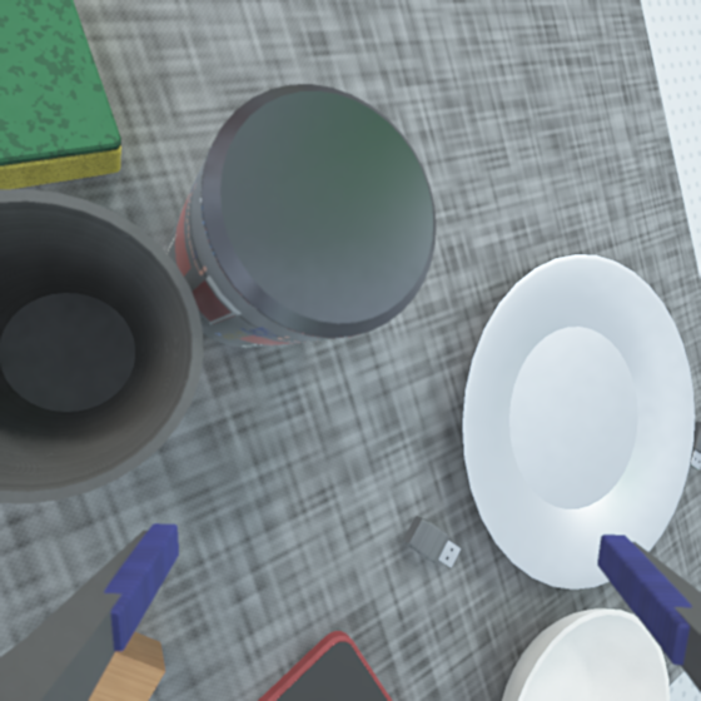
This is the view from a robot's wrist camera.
**In which lateral direction, left or right, does the plate near (577, 418) sit relative to the gripper?**
Confirmed: right.

**how far ahead along the gripper direction is the can**
The can: 1.0 inches.

**how much further forward from fingertips to the cup**
Still 3.4 inches.

